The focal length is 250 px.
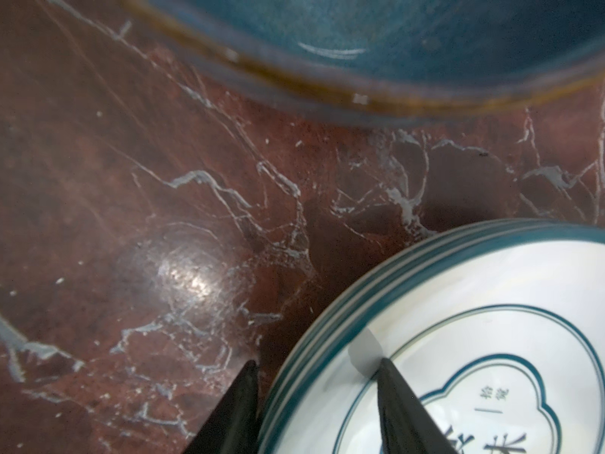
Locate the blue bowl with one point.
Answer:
(426, 51)

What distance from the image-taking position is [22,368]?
0.338 ft

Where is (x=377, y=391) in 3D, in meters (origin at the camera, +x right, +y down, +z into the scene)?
(0.027, 0.055, 0.090)

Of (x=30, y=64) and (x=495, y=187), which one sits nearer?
(x=30, y=64)

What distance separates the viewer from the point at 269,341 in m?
0.111

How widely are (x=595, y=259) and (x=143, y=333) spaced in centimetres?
16.8

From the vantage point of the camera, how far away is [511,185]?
109 millimetres

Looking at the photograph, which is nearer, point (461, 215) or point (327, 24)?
point (327, 24)

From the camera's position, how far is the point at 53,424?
0.354ft

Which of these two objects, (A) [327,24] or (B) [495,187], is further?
(B) [495,187]

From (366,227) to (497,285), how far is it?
0.161 feet

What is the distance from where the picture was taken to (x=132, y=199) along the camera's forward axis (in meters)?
0.096

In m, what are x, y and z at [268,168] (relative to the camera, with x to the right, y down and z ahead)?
(-0.013, -0.021, 0.098)

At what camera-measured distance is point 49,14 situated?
84 millimetres

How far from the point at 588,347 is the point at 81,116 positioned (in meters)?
0.214

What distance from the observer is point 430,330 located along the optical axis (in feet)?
0.294

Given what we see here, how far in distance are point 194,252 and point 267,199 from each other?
34mm

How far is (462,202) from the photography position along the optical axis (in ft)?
0.353
